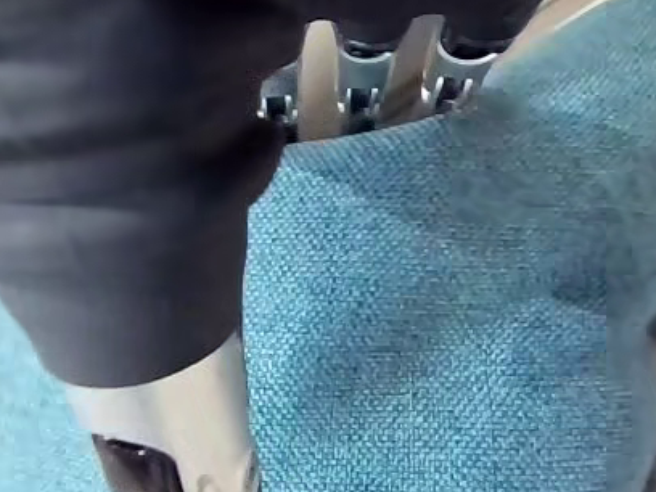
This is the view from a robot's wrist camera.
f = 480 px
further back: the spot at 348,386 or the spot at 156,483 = the spot at 348,386
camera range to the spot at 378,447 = 12.4 centimeters
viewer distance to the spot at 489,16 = 7.6 centimeters
